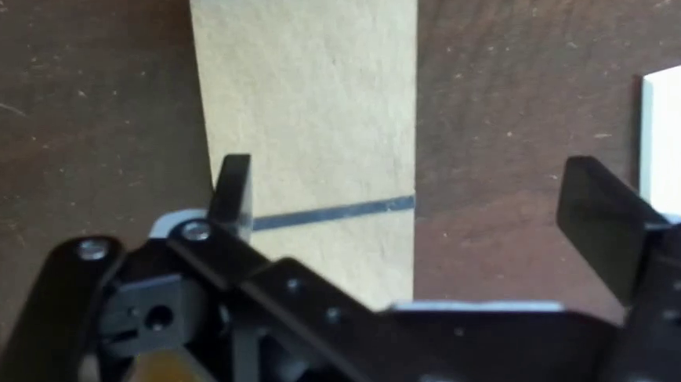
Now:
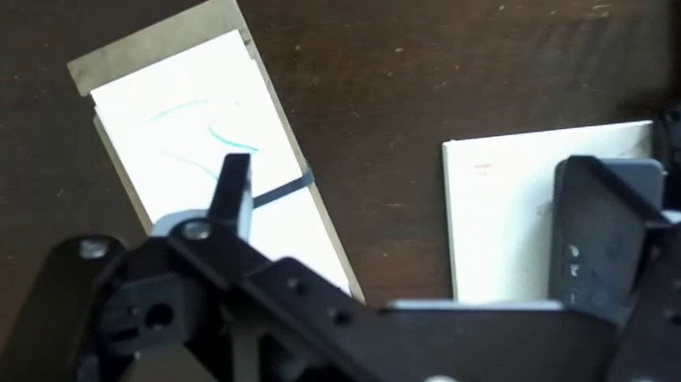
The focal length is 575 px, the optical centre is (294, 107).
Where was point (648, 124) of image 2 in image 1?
out of view
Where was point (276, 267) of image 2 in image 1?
on the gripper
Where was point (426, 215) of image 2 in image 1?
[629, 142]
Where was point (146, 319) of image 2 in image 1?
on the gripper
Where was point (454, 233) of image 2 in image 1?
[659, 157]
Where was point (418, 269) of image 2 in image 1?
hidden
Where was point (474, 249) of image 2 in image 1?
[675, 170]
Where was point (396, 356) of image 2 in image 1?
on the gripper
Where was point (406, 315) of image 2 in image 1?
on the gripper
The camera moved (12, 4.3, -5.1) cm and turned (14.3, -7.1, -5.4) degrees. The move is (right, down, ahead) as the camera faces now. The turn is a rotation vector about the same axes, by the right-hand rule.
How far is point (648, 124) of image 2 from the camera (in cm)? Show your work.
Match in image 1: out of view, so can't triangulate
Estimated depth: about 28.5 cm
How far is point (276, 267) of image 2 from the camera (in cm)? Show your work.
Match in image 1: it moves with the camera, so can't triangulate
Estimated depth: about 9.6 cm
